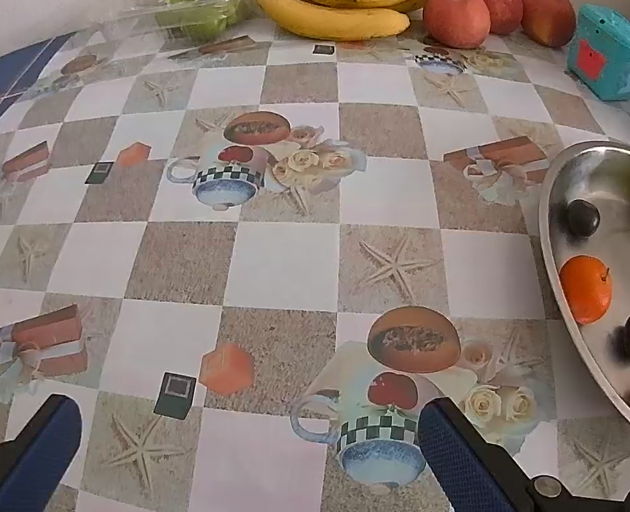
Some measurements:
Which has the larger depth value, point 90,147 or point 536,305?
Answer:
Point 90,147
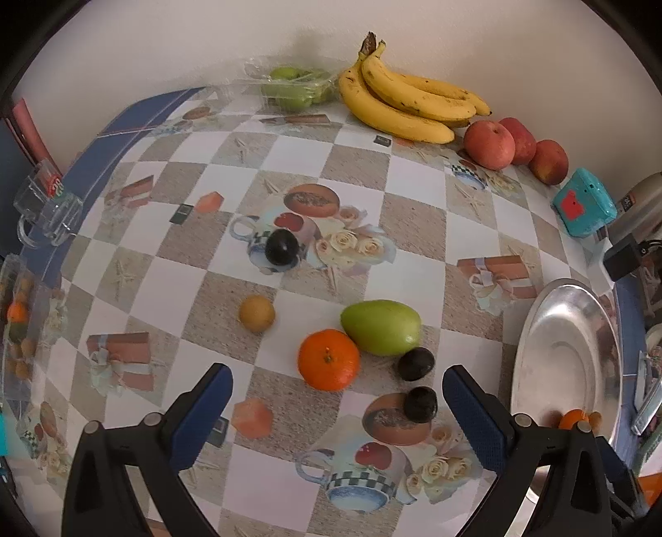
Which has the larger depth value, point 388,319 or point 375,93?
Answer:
Point 375,93
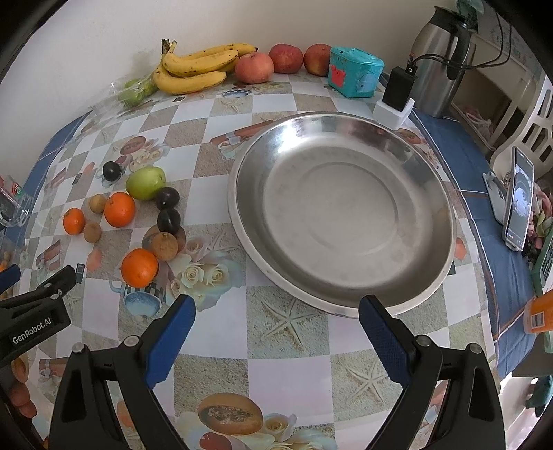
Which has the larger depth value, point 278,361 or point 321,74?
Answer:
Point 321,74
